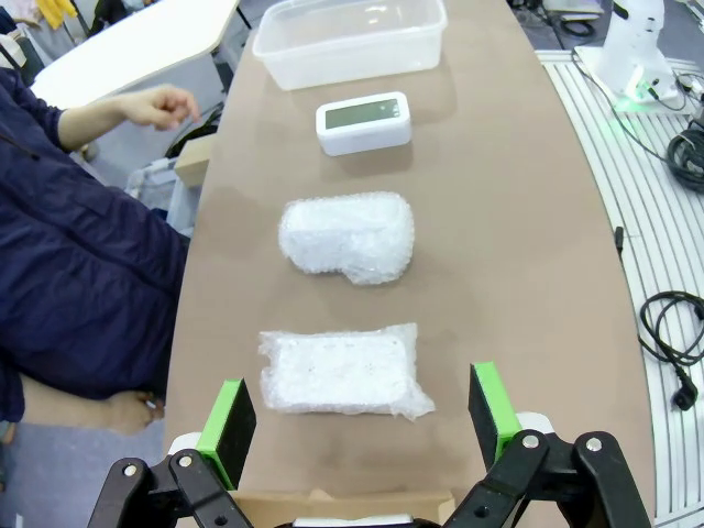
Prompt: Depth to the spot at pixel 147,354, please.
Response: Somewhere near 616 millimetres.

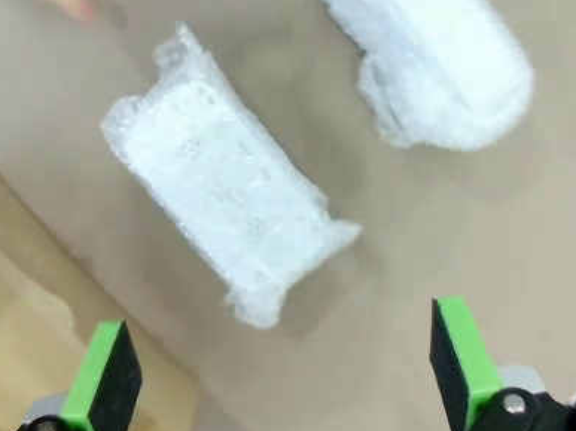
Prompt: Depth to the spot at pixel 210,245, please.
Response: Somewhere near 338 millimetres.

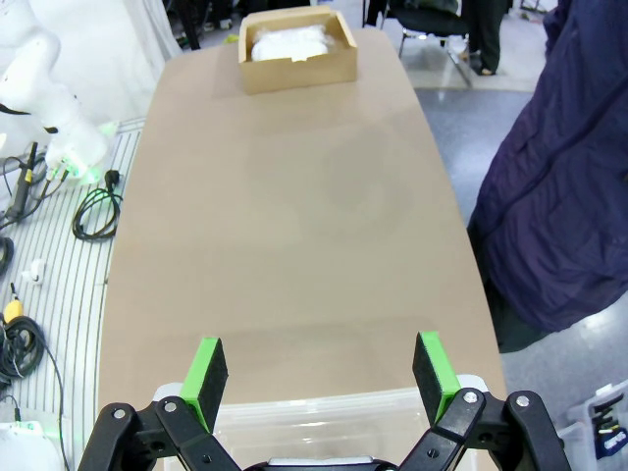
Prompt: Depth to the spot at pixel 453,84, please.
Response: Somewhere near 2080 millimetres.

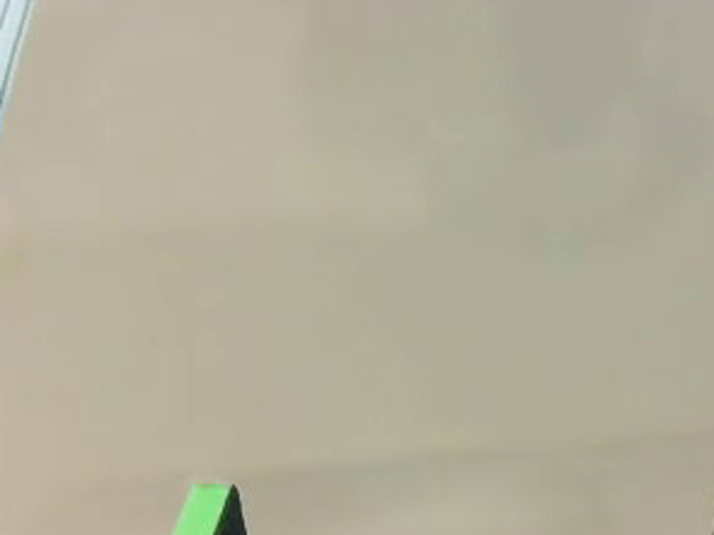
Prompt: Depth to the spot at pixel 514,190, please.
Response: Somewhere near 552 millimetres.

